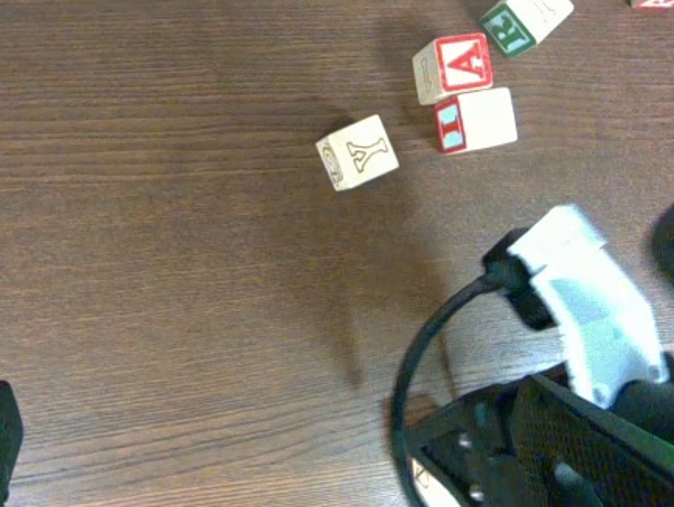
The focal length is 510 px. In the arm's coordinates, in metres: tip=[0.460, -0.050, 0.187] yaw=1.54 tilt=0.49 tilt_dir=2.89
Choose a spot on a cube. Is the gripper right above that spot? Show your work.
Cube: at (522, 19)
Where the gripper would land: (228, 293)
Error right in the picture: about 0.158 m
Error up in the picture: about 0.155 m
Picture right, in the arm's axes = (cos(yaw), sin(yaw)) = (cos(1.54), sin(1.54)) = (0.031, 1.000)
Picture up, in the arm's axes = (-sin(yaw), cos(yaw)) = (-1.000, 0.031)
Move = error right * picture right + error up * picture up = 0.158 * (0.031, 1.000) + 0.155 * (-1.000, 0.031) = (-0.150, 0.163) m
Goal = tip + move = (0.460, -0.050) + (-0.150, 0.163) = (0.310, 0.113) m
Length of the move = sqrt((-0.150)^2 + 0.163^2) = 0.222 m
Lined up (within 0.02 m)? 0.222 >= 0.02, so no
